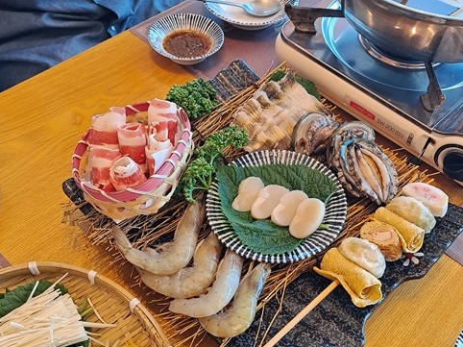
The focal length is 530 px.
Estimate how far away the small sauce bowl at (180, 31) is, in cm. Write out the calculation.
Edge pixels: (146, 39), (224, 39)
Real span ≈ 11.2 cm
Apparent span = 224 - 146 = 78 px
Distance from the camera = focal length * real span / apparent span = 530 * 11.2 / 78 = 76.1 cm
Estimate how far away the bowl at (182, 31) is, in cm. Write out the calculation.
Edge pixels: (146, 39), (224, 39)
Real span ≈ 11.2 cm
Apparent span = 224 - 146 = 78 px
Distance from the camera = focal length * real span / apparent span = 530 * 11.2 / 78 = 76.1 cm
